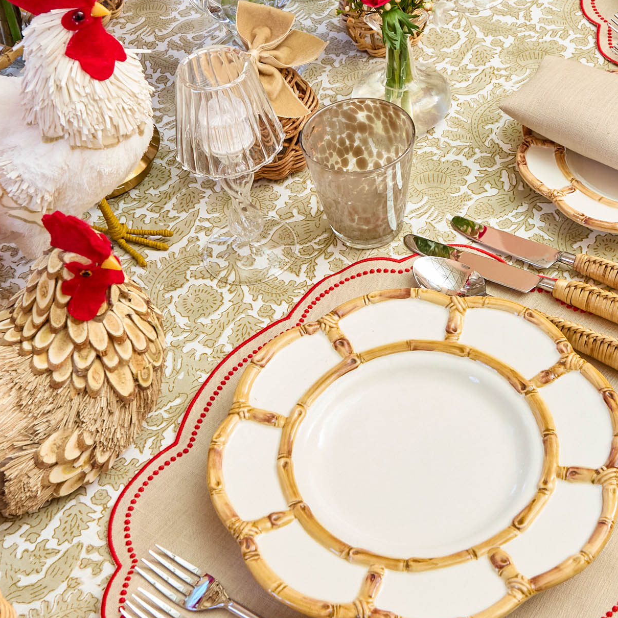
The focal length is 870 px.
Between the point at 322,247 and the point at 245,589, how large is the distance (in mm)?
491

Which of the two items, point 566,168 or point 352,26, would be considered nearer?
point 566,168

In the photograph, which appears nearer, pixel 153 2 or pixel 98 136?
pixel 98 136

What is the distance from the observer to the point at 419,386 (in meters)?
0.95

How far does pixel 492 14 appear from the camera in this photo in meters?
1.47

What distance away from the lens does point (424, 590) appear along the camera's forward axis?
76 cm

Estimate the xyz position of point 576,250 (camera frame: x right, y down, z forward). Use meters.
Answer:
(0.34, -0.07, 1.11)

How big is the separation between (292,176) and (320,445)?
0.49 meters

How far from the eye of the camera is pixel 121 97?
3.36 feet

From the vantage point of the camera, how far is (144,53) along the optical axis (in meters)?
1.47

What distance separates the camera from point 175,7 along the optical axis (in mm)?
1583

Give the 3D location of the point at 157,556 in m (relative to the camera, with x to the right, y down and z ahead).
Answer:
(-0.15, 0.25, 0.86)

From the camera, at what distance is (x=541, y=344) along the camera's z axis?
36.8 inches

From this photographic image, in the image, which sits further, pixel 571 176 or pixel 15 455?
pixel 571 176

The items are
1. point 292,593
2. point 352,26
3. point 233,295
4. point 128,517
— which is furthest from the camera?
point 352,26

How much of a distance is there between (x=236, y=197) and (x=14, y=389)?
0.38 metres

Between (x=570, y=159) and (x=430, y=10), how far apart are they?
0.30 metres

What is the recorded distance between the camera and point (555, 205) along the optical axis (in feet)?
3.81

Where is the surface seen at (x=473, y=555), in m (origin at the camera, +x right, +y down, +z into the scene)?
(0.15, 0.22, 0.78)

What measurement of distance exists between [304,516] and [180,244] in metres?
0.50

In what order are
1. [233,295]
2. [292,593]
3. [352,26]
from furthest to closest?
[352,26], [233,295], [292,593]

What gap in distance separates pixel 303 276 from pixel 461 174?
0.28 metres

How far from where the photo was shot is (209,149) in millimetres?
1021
